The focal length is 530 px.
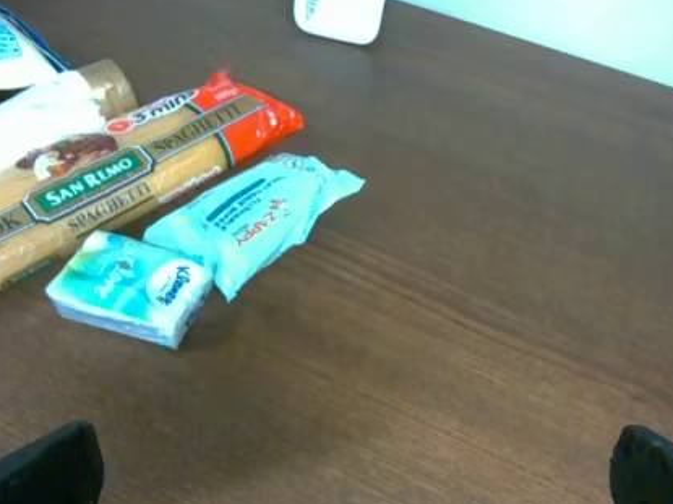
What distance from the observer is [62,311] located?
0.300 meters

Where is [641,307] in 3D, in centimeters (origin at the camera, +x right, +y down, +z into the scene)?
(21.4, 3.9, 35.9)

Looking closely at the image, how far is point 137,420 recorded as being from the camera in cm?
27.5

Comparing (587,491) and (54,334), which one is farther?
(54,334)

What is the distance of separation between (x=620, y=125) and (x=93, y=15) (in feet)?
1.770

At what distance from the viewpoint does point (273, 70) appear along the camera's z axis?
50.8 cm

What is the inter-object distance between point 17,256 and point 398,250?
23.6 cm

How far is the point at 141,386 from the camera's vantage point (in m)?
0.288

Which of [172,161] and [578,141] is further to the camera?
[578,141]

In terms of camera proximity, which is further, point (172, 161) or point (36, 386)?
point (172, 161)

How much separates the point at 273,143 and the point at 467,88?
217 millimetres

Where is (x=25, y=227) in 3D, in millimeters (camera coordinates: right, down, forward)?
(-181, -14, 312)

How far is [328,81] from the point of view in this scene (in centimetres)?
50.5

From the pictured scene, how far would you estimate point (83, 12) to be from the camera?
54.3 cm

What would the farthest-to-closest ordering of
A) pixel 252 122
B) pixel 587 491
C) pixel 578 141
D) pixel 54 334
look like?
pixel 578 141
pixel 252 122
pixel 54 334
pixel 587 491

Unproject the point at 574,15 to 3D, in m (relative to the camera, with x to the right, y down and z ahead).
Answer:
(0.264, -0.262, 0.573)

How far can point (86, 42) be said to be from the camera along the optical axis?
1.658 ft

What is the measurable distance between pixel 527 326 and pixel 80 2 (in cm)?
54.2

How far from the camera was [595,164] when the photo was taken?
0.463m

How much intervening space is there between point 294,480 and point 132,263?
14.8 centimetres

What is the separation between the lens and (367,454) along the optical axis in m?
0.274

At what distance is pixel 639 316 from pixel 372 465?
218mm

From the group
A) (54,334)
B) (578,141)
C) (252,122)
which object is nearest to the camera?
(54,334)
